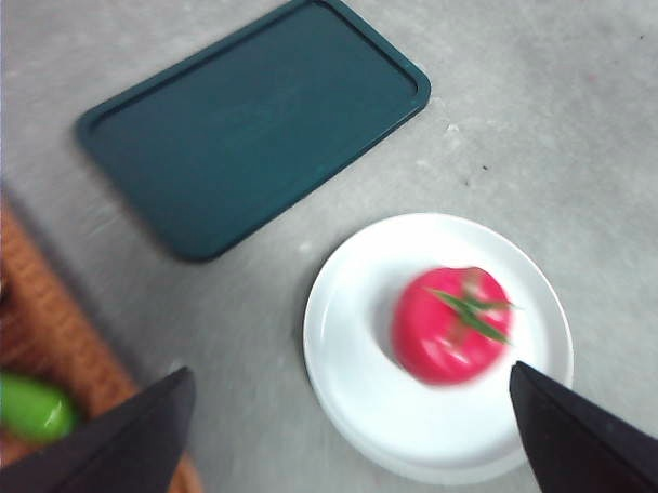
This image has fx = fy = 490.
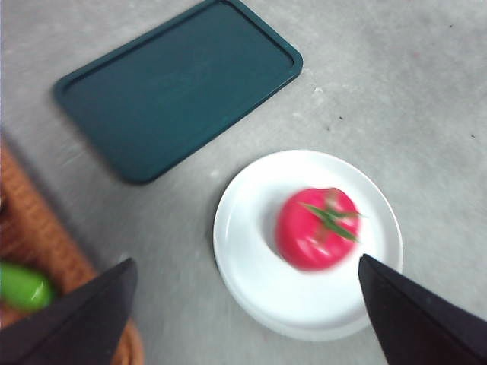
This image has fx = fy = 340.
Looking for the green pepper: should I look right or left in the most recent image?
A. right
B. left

B

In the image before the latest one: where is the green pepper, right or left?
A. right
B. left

B

